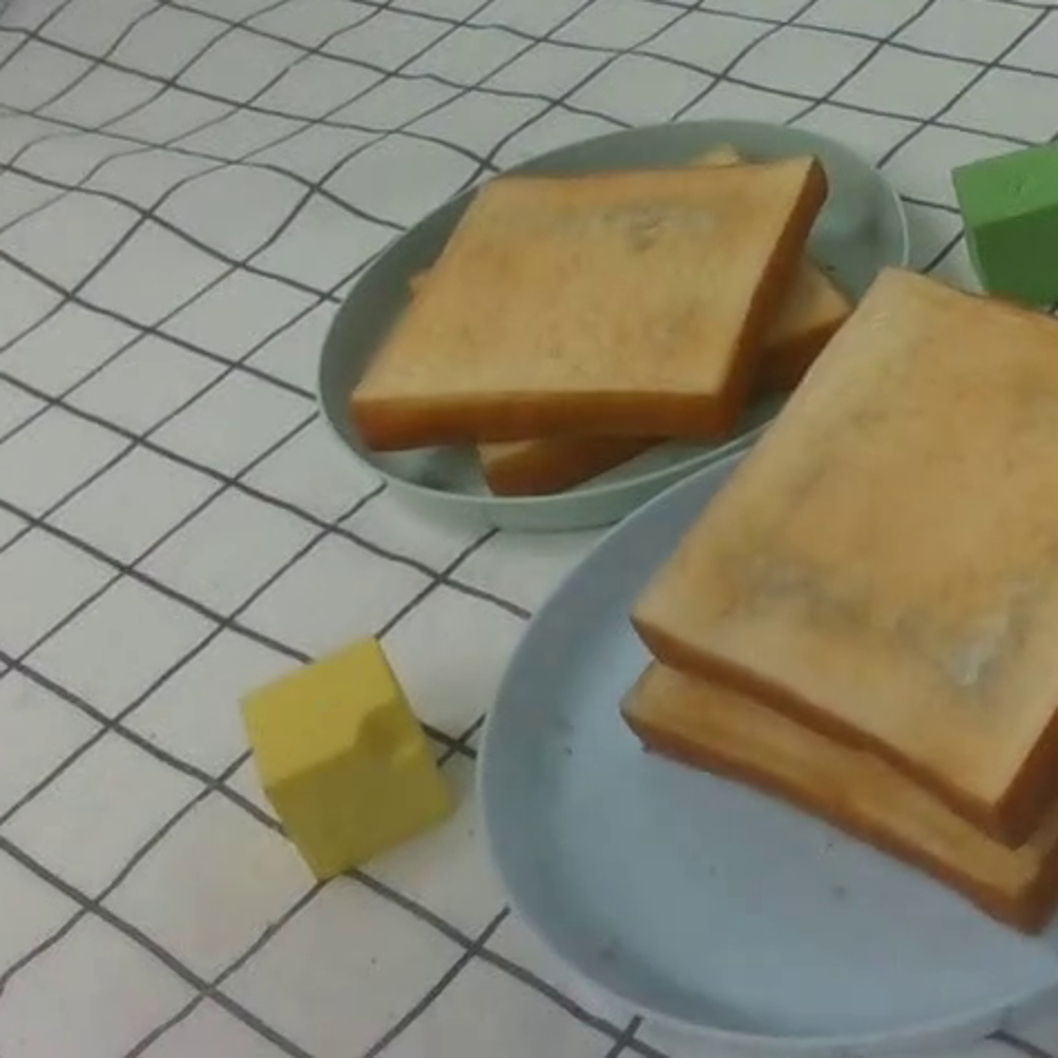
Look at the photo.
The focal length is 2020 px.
Can I get the width of the yellow cube, in m? Format: JSON
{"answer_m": 0.038}
